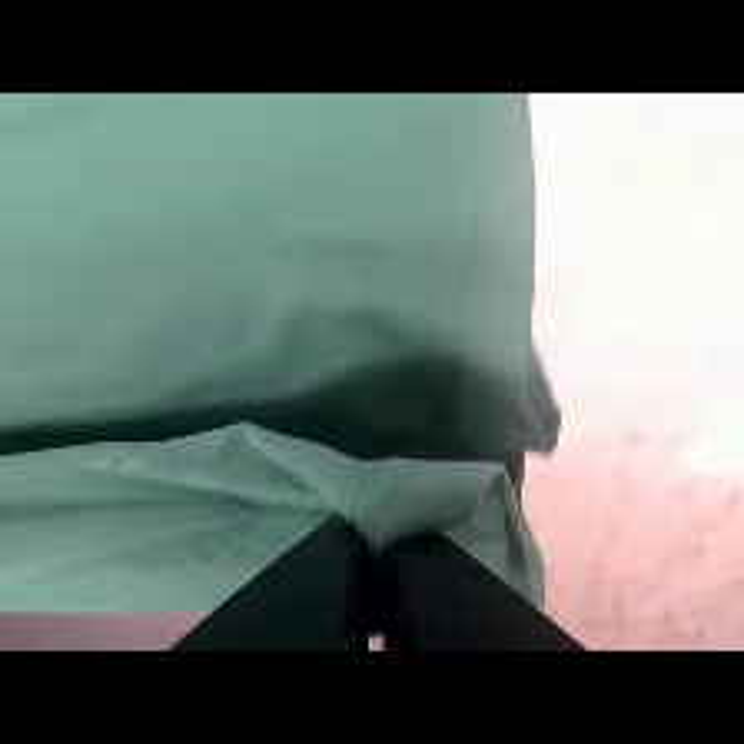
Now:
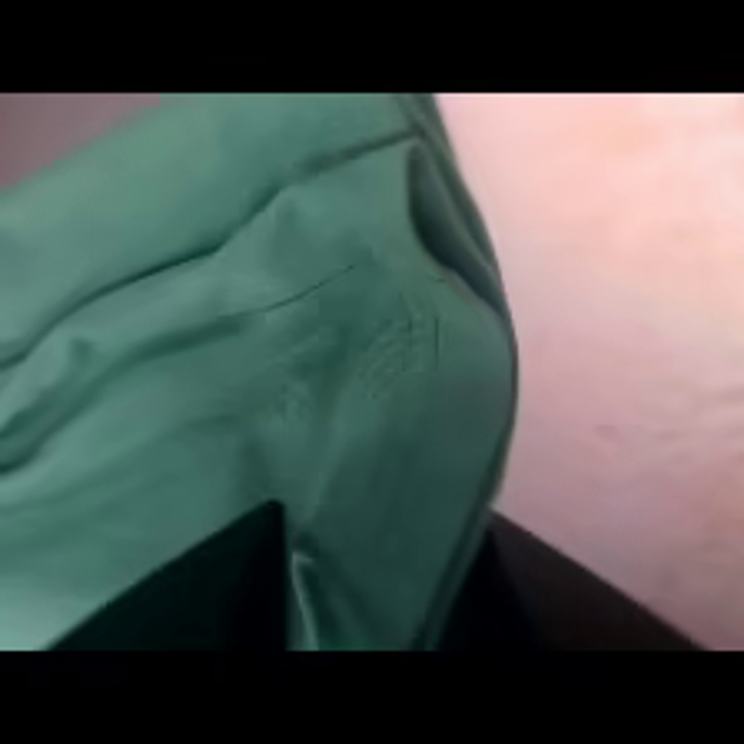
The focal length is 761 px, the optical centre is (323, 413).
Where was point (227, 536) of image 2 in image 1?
on the gripper
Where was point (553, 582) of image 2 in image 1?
on the gripper
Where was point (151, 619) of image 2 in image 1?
on the gripper
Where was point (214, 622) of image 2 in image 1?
on the gripper
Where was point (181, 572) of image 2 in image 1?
on the gripper
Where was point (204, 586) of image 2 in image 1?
on the gripper
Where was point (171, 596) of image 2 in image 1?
on the gripper
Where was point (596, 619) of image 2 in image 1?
on the gripper
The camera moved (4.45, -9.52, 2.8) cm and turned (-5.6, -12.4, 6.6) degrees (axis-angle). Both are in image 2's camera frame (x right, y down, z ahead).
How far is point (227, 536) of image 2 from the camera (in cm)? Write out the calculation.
In image 1: it moves with the camera, so can't triangulate
Depth ≈ 14.3 cm
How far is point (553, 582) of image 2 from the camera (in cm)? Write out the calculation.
In image 1: it moves with the camera, so can't triangulate
Depth ≈ 12.1 cm
